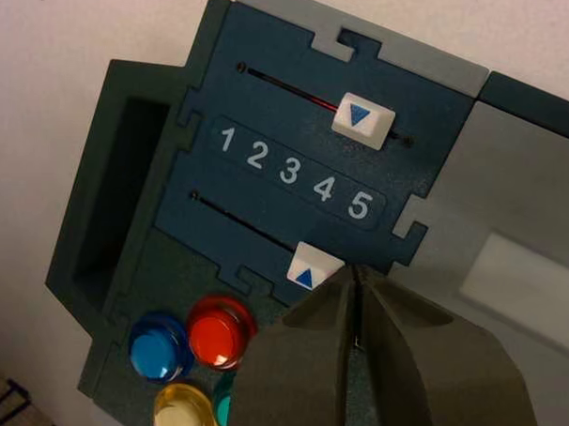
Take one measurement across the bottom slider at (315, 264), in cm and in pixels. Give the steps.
True size ≈ 1.5 cm
Edges: (305, 287), (322, 251)
Apparent size = sqrt((322 - 305)^2 + (287 - 251)^2) = 40 px
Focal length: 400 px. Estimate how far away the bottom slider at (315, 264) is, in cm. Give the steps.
Distance from the camera = focal length * true size / apparent size = 400 * 1.5 / 40 = 15.0 cm
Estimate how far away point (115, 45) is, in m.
0.277
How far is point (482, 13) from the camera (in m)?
0.209
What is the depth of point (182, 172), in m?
0.168
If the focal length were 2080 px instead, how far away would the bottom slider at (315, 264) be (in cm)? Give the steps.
Distance from the camera = focal length * true size / apparent size = 2080 * 1.5 / 40 = 78.0 cm
